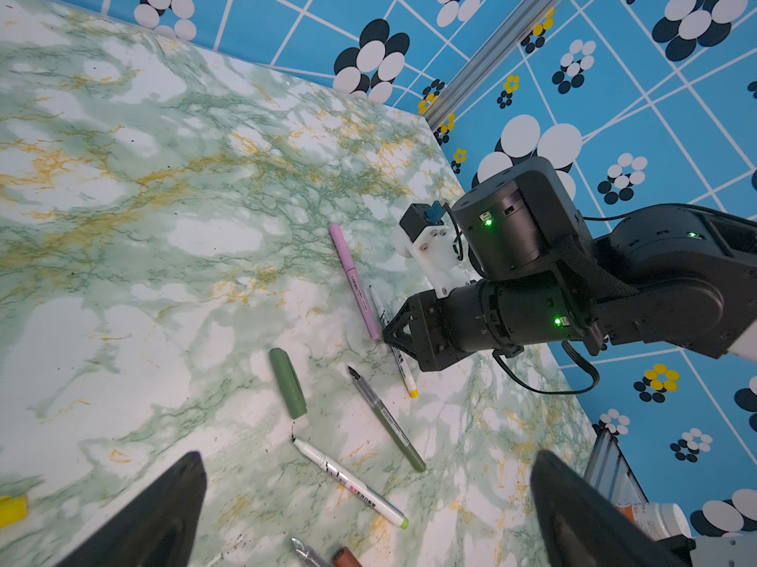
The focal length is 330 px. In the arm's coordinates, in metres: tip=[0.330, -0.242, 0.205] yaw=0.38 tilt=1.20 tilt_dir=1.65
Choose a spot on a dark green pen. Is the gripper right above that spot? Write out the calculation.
Dark green pen: at (387, 420)
Going straight down, the gripper lands at: (186, 509)
Gap right in the picture ≈ 0.164 m
Gap up in the picture ≈ 0.073 m
Picture right, in the arm's axes = (cos(yaw), sin(yaw)) = (cos(0.38), sin(0.38)) = (0.929, 0.371)
Picture up, in the arm's axes = (-sin(yaw), cos(yaw)) = (-0.371, 0.929)
Move = gap right * picture right + gap up * picture up = 0.164 * (0.929, 0.371) + 0.073 * (-0.371, 0.929) = (0.125, 0.129) m
Goal = tip + move = (0.330, -0.242) + (0.125, 0.129) = (0.455, -0.113) m
Length of the move = sqrt(0.125^2 + 0.129^2) = 0.180 m
Lined up (within 0.02 m)? 0.180 >= 0.02, so no
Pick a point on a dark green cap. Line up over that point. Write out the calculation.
Dark green cap: at (288, 383)
Going straight down, the gripper lands at: (186, 509)
Gap right in the picture ≈ 0.053 m
Gap up in the picture ≈ 0.085 m
Picture right, in the arm's axes = (cos(yaw), sin(yaw)) = (cos(0.38), sin(0.38)) = (0.929, 0.371)
Picture up, in the arm's axes = (-sin(yaw), cos(yaw)) = (-0.371, 0.929)
Move = gap right * picture right + gap up * picture up = 0.053 * (0.929, 0.371) + 0.085 * (-0.371, 0.929) = (0.018, 0.099) m
Goal = tip + move = (0.330, -0.242) + (0.018, 0.099) = (0.348, -0.143) m
Length of the move = sqrt(0.018^2 + 0.099^2) = 0.101 m
Lined up already (within 0.02 m)? 0.101 >= 0.02, so no
